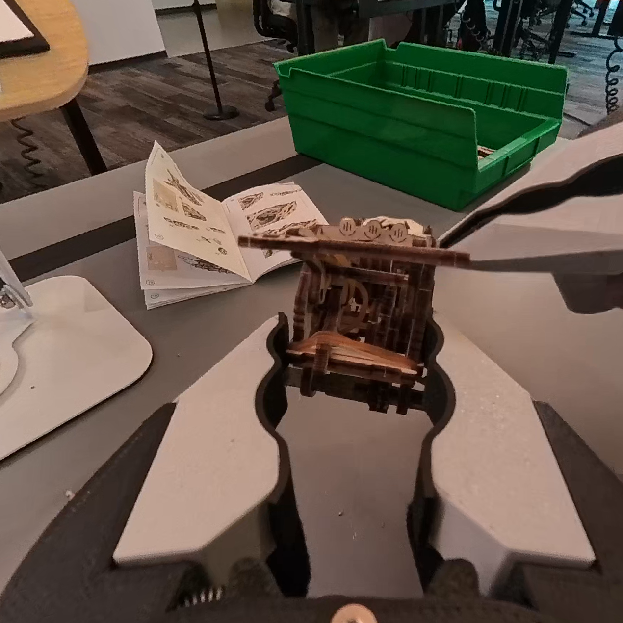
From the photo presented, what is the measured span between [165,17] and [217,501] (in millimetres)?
5911

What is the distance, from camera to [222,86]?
144.52 inches

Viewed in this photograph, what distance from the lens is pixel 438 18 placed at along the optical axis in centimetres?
292.1

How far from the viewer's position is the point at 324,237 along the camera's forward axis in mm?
134

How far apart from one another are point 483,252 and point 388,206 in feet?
1.070

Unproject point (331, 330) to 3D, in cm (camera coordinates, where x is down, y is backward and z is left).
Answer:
(0.8, -13.2, -0.8)

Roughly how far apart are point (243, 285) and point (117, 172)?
1.050ft

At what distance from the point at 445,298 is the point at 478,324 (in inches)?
1.51

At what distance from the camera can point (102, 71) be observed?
13.819ft

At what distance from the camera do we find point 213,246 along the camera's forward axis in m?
0.366

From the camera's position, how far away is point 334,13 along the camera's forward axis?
231.1cm

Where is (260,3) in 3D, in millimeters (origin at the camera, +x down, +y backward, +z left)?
(-1912, -2820, 280)

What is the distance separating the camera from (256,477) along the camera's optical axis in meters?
0.072

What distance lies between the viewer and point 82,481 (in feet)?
0.757

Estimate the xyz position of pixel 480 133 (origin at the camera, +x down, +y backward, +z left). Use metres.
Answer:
(-0.242, -0.559, -0.241)

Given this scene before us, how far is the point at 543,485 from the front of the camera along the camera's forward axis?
64mm
